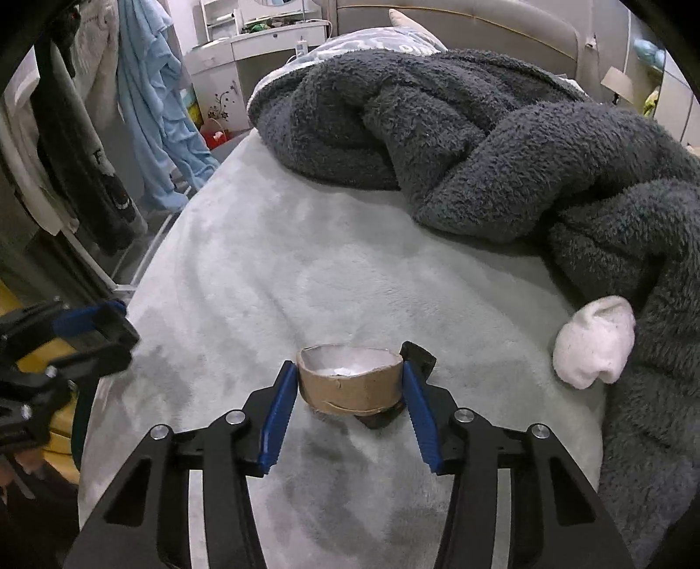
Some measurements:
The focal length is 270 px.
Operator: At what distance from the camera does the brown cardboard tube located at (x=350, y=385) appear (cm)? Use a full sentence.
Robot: From the viewpoint of this photo, the brown cardboard tube located at (x=350, y=385) is 10.4 cm away.
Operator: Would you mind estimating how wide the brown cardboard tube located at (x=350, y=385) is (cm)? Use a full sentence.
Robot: In reality, the brown cardboard tube located at (x=350, y=385) is 4.5 cm wide.
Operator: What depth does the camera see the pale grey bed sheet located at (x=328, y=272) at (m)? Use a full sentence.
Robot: The range from the camera to the pale grey bed sheet located at (x=328, y=272) is 0.188 m.
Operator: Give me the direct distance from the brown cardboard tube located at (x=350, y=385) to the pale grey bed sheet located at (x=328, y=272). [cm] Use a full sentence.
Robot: The distance separating the brown cardboard tube located at (x=350, y=385) and the pale grey bed sheet located at (x=328, y=272) is roughly 10.0 cm.
